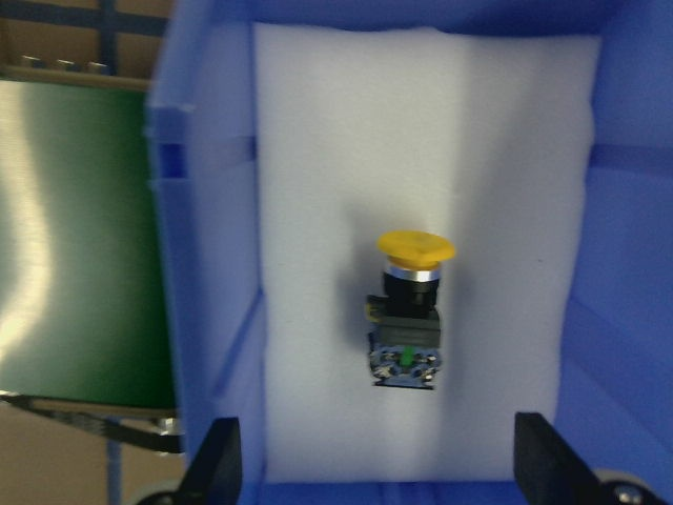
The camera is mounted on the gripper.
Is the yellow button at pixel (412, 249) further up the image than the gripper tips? yes
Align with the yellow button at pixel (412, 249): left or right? right
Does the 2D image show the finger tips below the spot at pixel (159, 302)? yes
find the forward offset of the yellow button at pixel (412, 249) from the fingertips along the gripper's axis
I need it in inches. about 4.3 in
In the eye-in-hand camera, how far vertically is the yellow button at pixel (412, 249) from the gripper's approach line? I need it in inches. up 2.0 in
